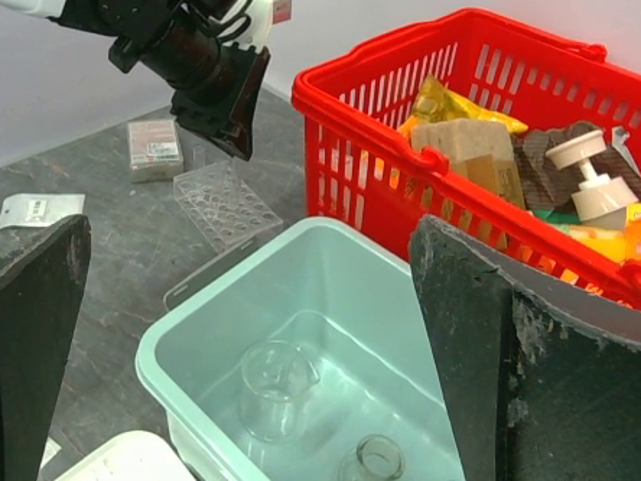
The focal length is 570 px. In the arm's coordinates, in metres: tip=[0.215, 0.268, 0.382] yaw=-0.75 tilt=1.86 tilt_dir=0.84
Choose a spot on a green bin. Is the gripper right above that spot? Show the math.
Green bin: pixel (230, 312)
Going straight down, the gripper lands: below the image
Offset right in the image ~ -0.002 m
Offset up in the image ~ 0.184 m
Image right, in the arm's axes = (cos(yaw), sin(yaw)) = (cos(-0.75), sin(-0.75)) = (0.732, -0.682)
Image up, in the arm's axes = (-sin(yaw), cos(yaw)) = (0.682, 0.732)
Move = offset right * image right + offset up * image up = -0.002 * (0.732, -0.682) + 0.184 * (0.682, 0.732) = (0.124, 0.136) m
Target = tip + move = (0.215, 0.268) + (0.124, 0.136) = (0.339, 0.404) m
Distance to move = sqrt(0.124**2 + 0.136**2) = 0.184 m
Lined up (within 0.02 m)? 0.184 >= 0.02, so no
